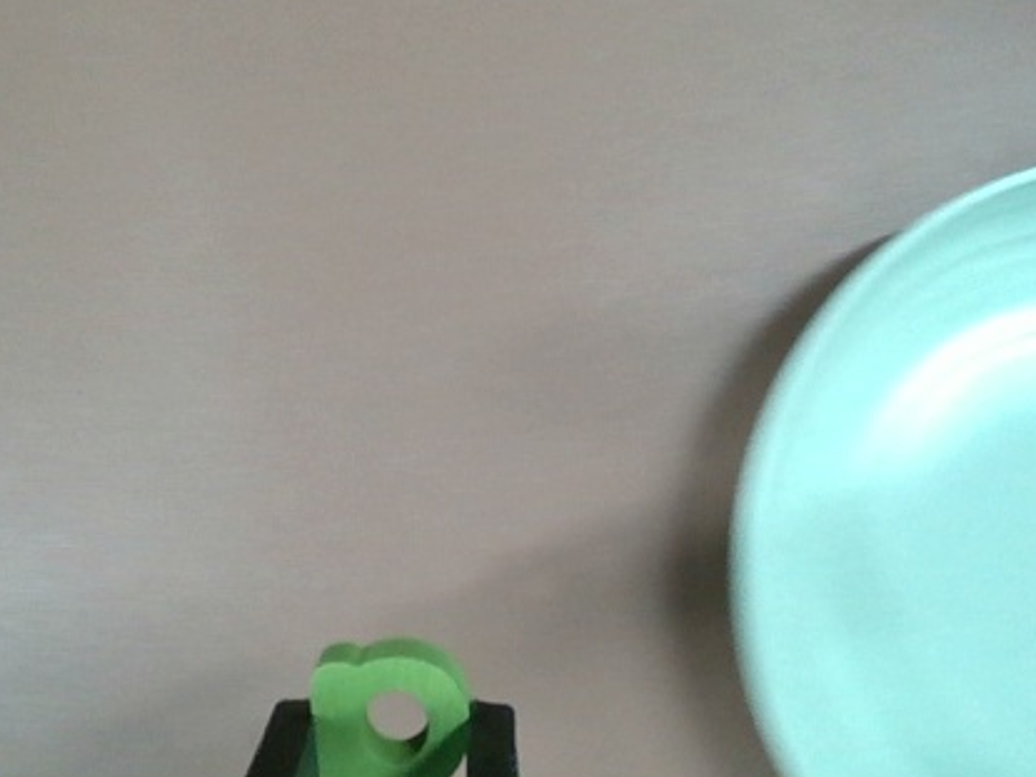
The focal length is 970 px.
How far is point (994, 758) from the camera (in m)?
0.24
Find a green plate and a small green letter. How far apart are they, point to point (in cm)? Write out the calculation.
Green plate: pixel (989, 513), depth ≈ 24.8 cm
Small green letter: pixel (363, 768), depth ≈ 14.6 cm
Difference across the image ≈ 15.5 cm
Depth difference = 24.8 - 14.6 = 10.2 cm
Distance = sqrt(difference across the image^2 + depth difference^2) = sqrt(15.5^2 + 10.2^2) = 18.6 cm
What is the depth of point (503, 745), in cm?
14.5
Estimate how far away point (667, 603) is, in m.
0.25
